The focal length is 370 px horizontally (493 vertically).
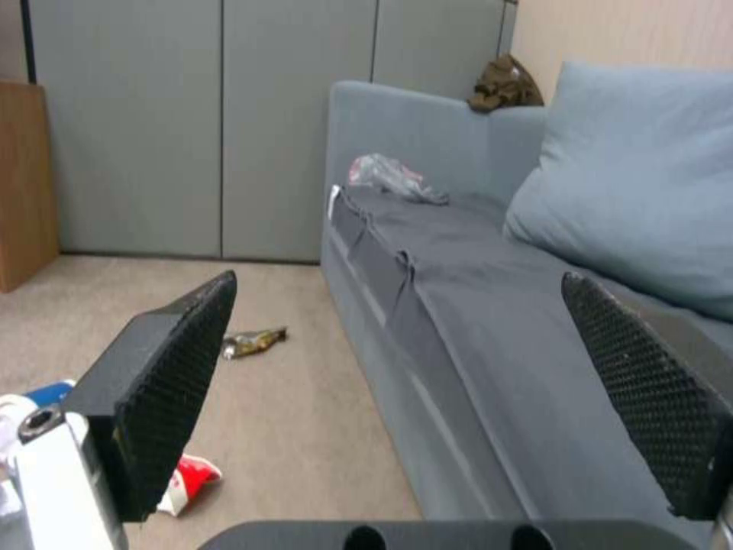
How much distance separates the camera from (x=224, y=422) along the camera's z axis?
69.1 centimetres

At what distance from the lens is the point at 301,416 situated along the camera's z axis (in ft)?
2.410

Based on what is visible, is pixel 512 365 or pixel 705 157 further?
pixel 705 157

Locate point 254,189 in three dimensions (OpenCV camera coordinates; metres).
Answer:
(-0.426, -0.240, 1.422)

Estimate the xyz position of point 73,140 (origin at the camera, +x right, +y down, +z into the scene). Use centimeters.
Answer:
(-97.2, -33.3, 122.9)

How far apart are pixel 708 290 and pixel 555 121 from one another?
446mm

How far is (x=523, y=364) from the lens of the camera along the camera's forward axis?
1.211 feet

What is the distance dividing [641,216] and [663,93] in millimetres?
235

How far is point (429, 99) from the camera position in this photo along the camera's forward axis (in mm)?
1373

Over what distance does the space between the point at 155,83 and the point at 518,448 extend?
138.5cm

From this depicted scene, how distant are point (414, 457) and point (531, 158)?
961 millimetres

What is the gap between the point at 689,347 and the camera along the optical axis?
83 millimetres

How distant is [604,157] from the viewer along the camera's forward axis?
0.808 metres

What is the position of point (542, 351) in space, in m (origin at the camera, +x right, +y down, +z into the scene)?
(0.185, 0.061, 0.390)

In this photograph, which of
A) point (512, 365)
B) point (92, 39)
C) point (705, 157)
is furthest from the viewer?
point (92, 39)

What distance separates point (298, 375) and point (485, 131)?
102.8 centimetres

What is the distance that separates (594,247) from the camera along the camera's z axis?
0.753 meters

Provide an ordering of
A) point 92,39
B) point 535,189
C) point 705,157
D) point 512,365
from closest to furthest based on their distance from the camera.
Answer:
point 512,365
point 705,157
point 535,189
point 92,39

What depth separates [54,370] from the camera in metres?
0.790

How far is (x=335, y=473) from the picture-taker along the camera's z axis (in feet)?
2.067

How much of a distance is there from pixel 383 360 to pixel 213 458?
323 mm

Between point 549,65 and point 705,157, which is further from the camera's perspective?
point 549,65

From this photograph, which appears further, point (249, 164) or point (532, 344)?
point (249, 164)
